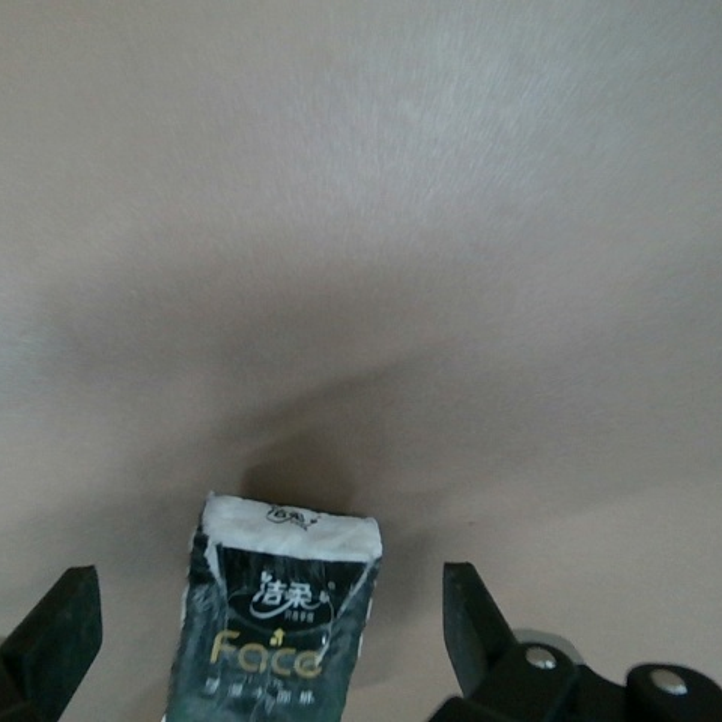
To face the black wrapper at (277, 634) head-on, the hand should translate 1 mm to the right and 19 mm down.
The scene depth at the black wrapper at (277, 634) is 167 mm.
